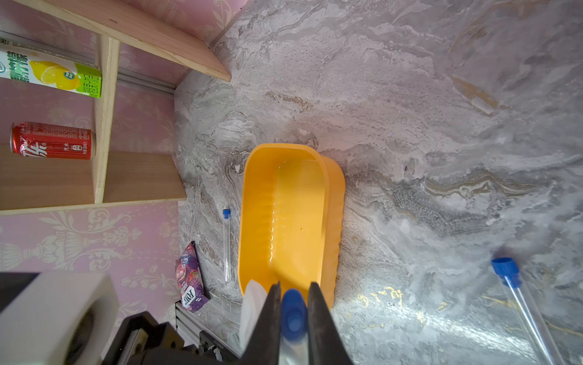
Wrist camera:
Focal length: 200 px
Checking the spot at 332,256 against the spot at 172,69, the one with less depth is the spot at 332,256.
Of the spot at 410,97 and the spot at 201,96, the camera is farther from the spot at 201,96.
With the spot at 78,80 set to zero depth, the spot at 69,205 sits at 9.9 centimetres.
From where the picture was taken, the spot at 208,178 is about 56.2 centimetres away.
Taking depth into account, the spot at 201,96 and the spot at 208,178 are 22.3 centimetres apart.
